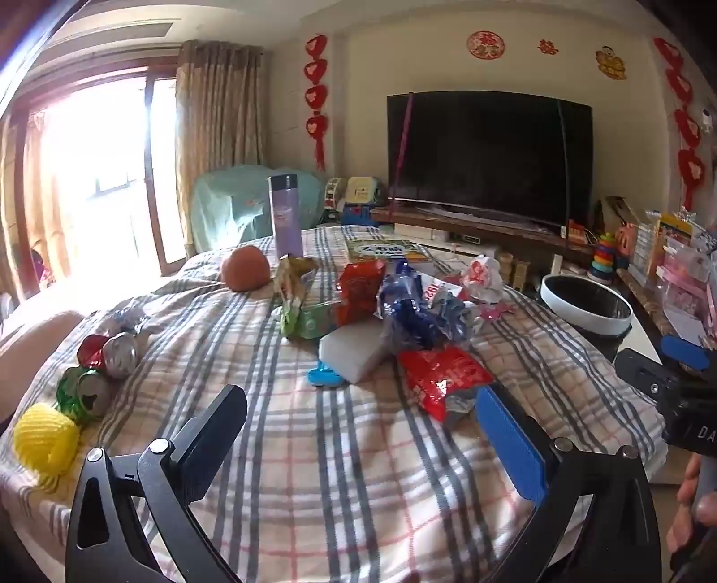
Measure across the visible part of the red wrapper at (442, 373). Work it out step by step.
Actual size ≈ 6.1 cm
Edge pixels: (417, 401), (464, 351)
Size in pixels = √((464 − 417)² + (401 − 351)²) = 69 px
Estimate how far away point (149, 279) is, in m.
2.122
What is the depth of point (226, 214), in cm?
168.1
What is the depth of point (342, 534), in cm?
13.5
